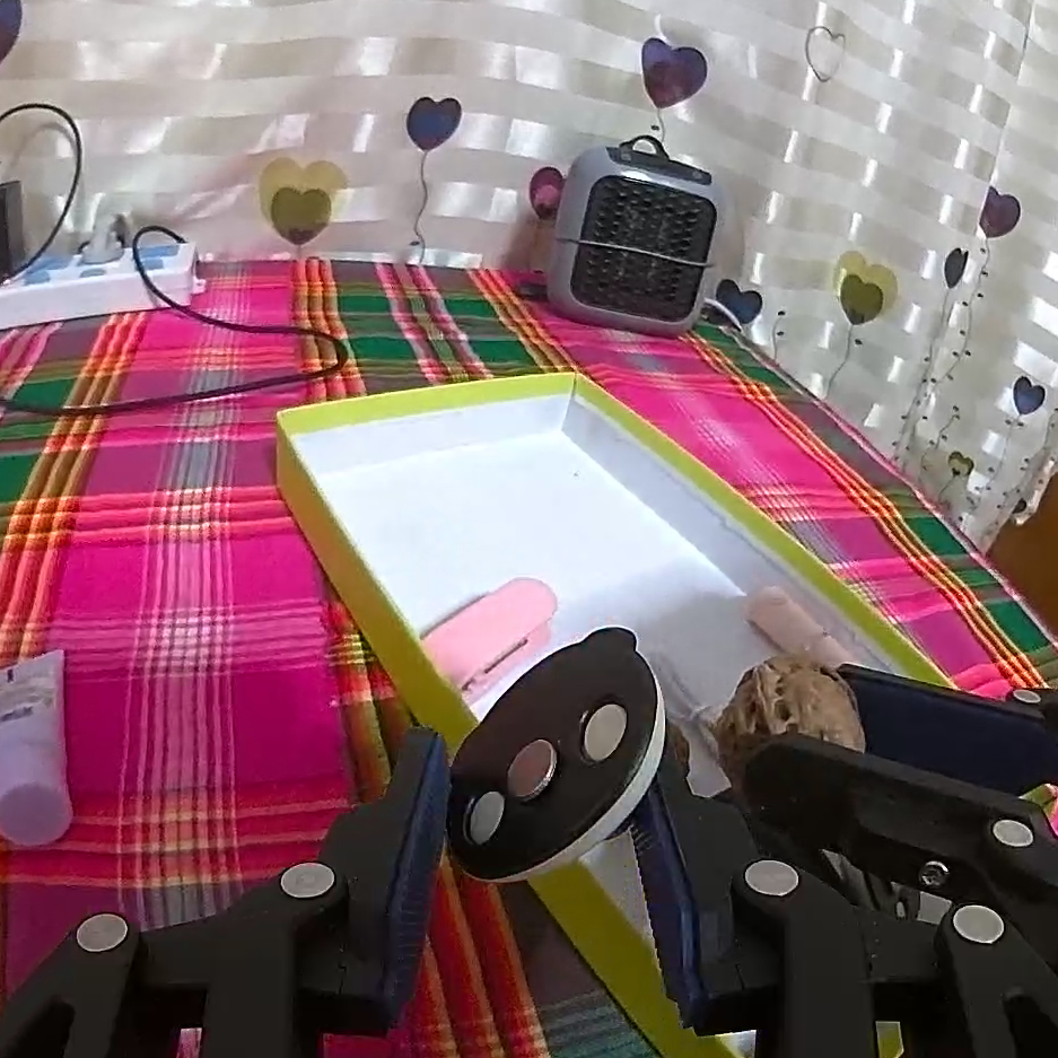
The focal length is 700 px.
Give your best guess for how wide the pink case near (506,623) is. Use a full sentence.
To grasp the pink case near (506,623), the gripper must open about 0.8 in.
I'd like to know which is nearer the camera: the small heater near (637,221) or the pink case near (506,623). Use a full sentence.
Of the pink case near (506,623) and the small heater near (637,221), the one nearer the lens is the pink case.
